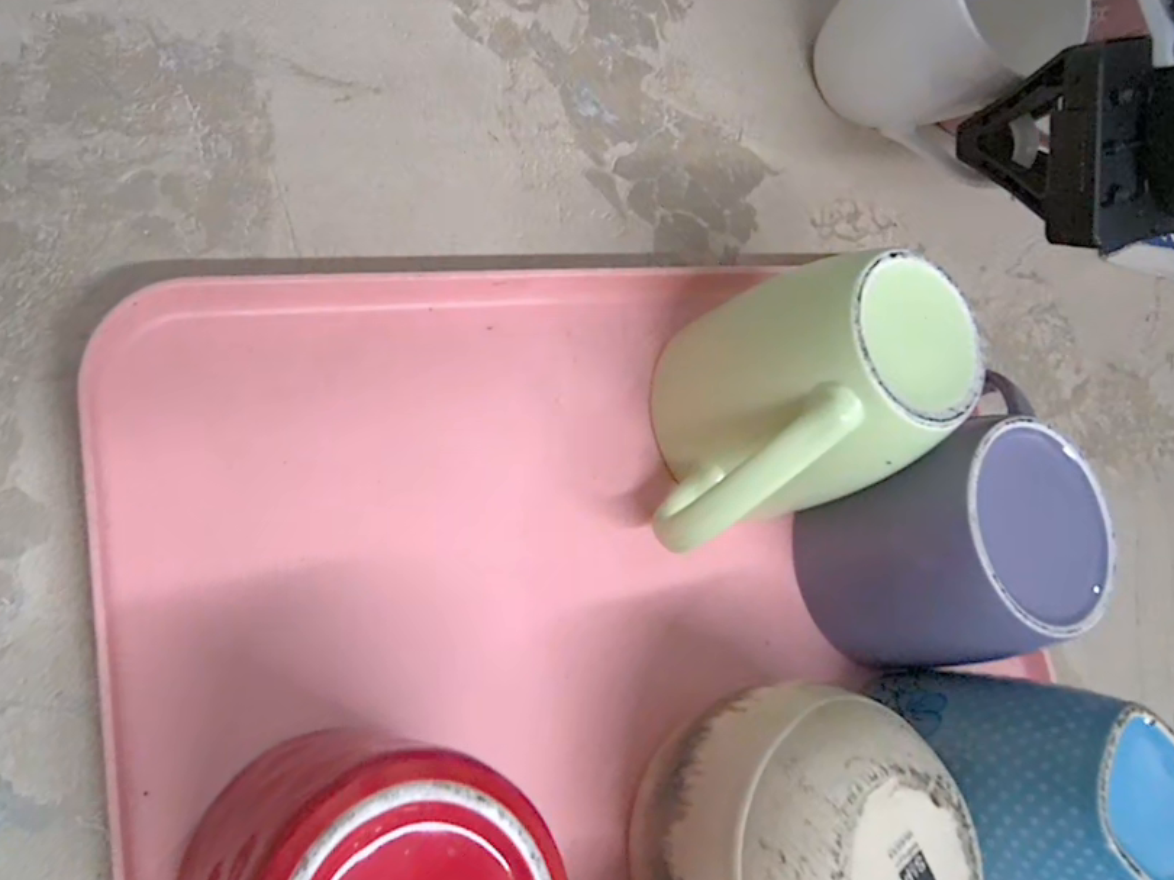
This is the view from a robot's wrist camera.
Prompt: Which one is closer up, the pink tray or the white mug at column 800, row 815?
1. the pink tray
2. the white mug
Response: 2. the white mug

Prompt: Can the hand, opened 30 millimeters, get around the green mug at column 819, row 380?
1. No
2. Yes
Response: 1. No

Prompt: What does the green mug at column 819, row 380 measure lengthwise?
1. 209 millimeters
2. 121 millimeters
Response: 2. 121 millimeters

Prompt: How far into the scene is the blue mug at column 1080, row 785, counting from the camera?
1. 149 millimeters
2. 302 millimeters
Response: 2. 302 millimeters

